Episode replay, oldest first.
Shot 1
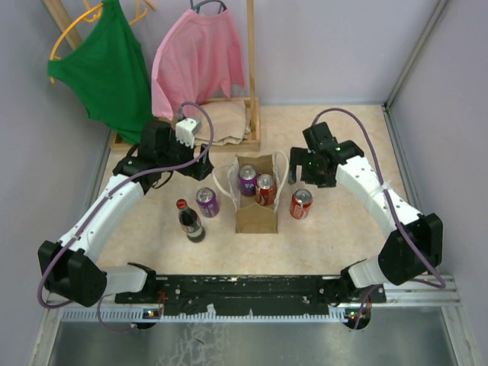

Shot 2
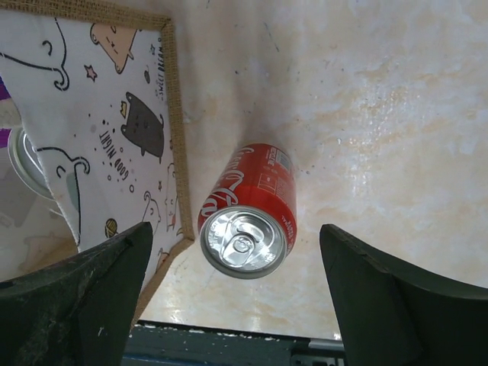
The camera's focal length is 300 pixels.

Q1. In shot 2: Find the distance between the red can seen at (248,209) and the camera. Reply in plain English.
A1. The red can seen at (248,209) has a depth from the camera of 0.173 metres.

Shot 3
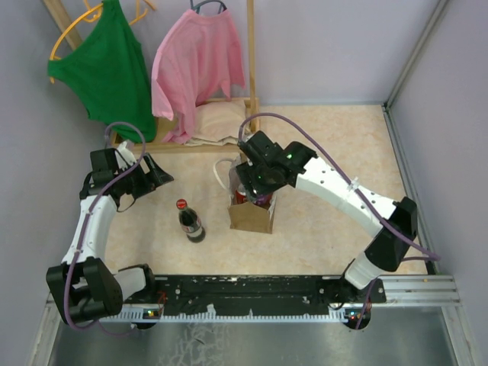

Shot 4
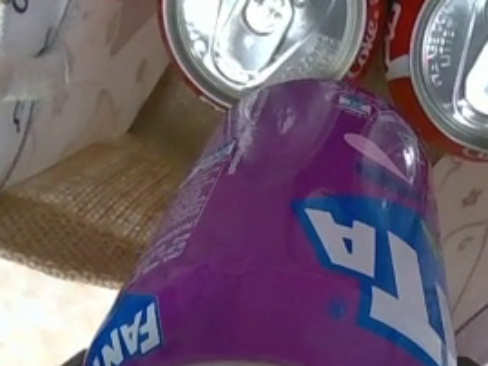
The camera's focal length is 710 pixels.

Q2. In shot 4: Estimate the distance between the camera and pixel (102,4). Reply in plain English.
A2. The z-distance from the camera to pixel (102,4) is 0.207 metres.

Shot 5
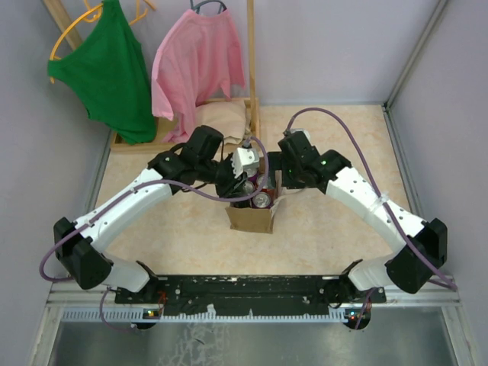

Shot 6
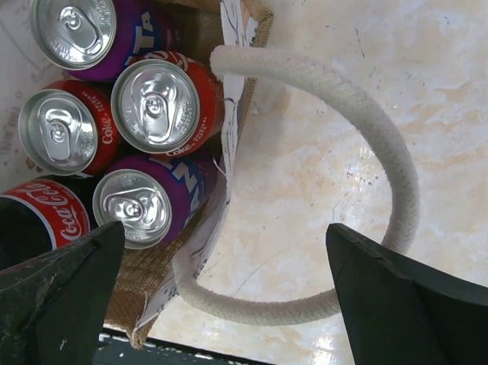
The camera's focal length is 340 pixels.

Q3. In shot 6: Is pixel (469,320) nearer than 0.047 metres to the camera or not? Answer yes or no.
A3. No

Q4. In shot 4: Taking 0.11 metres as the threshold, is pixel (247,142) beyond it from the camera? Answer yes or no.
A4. Yes

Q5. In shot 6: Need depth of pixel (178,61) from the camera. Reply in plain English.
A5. The distance between the camera and pixel (178,61) comes out to 0.193 metres.

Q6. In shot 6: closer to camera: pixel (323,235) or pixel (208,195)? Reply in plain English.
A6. Of pixel (323,235) and pixel (208,195), the lower depth value goes to pixel (208,195).

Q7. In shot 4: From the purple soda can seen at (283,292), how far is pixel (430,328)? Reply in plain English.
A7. distance from the purple soda can seen at (283,292) to pixel (430,328) is roughly 0.026 metres

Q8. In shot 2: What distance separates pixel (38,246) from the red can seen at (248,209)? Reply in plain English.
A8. The direct distance between pixel (38,246) and the red can seen at (248,209) works out to 0.218 metres.

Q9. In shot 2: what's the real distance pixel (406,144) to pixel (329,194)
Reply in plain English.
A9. Straight-line distance, pixel (406,144) to pixel (329,194): 0.079 metres.

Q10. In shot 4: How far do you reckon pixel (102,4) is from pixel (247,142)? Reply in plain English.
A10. The 3D distance between pixel (102,4) and pixel (247,142) comes to 0.083 metres.

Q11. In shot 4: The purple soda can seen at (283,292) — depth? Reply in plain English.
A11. The depth of the purple soda can seen at (283,292) is 0.102 metres.

